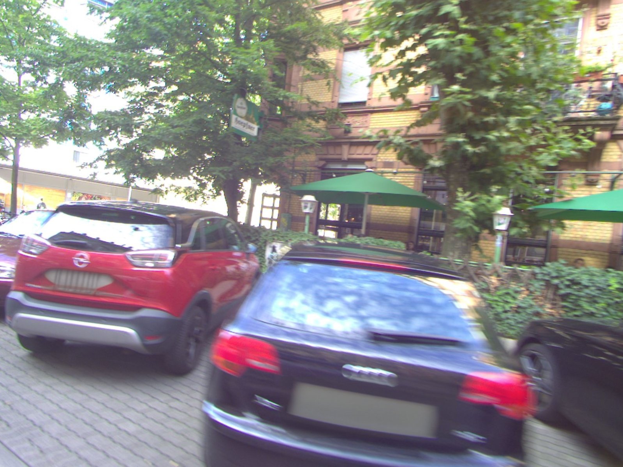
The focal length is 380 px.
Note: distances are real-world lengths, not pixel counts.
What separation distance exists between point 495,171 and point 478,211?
76 centimetres

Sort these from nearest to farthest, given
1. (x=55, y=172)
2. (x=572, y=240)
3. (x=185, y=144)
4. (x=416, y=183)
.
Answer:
(x=185, y=144)
(x=572, y=240)
(x=416, y=183)
(x=55, y=172)

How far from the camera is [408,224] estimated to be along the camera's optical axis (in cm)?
1150

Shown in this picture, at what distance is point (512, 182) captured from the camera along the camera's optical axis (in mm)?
6933

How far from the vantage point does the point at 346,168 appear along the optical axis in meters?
12.8

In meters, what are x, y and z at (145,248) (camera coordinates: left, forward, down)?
(1.46, 3.33, 0.13)

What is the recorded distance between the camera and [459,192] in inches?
315

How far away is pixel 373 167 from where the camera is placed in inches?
477

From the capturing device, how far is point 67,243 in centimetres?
319

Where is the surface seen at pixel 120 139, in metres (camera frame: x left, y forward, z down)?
(4.37, 8.73, -2.07)

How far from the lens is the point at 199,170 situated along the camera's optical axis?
9724 mm

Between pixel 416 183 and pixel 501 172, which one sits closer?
pixel 501 172

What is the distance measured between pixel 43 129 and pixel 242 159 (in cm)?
578

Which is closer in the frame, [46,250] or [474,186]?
[46,250]

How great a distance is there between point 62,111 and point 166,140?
4055 mm

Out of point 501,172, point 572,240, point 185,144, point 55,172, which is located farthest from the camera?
point 55,172

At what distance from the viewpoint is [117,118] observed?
7.35 m

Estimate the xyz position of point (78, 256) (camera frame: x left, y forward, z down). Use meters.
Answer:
(1.95, 3.16, 0.19)

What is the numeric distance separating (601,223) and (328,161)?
7.61 m

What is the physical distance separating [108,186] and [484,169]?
31.0 meters

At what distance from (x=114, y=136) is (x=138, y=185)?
1.17 metres

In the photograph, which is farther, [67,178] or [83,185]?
[83,185]

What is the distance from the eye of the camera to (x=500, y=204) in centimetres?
699
